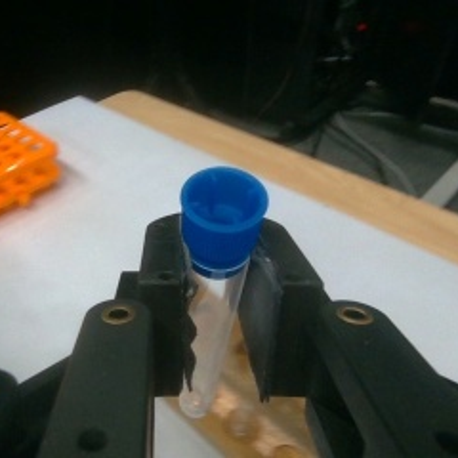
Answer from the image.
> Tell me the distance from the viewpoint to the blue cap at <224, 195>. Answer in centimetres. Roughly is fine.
Approx. 7 centimetres.
